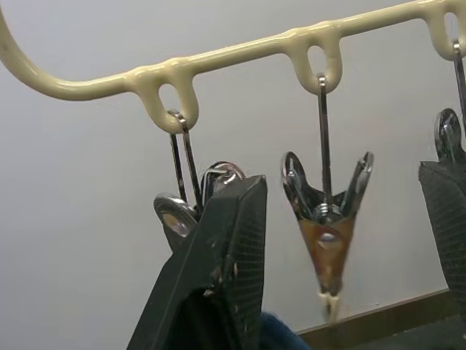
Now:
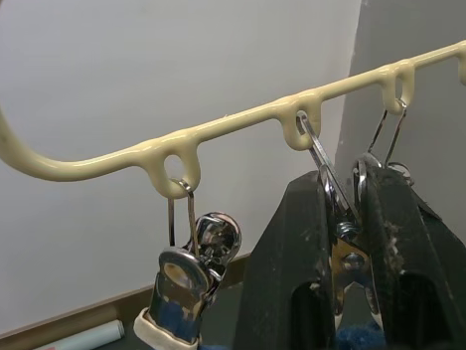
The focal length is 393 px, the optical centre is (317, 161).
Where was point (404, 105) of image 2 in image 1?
moved
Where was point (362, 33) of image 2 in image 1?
out of view
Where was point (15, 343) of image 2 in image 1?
out of view
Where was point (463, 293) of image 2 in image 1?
on the gripper
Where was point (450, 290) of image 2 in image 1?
on the gripper
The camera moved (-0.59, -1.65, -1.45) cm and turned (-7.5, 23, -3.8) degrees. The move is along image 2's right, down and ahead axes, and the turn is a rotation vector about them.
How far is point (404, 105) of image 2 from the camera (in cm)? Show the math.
Match in image 1: it moved, so can't triangulate
Depth ~ 14.5 cm
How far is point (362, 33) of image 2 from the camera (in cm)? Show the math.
Match in image 1: out of view, so can't triangulate
Depth ~ 80.5 cm
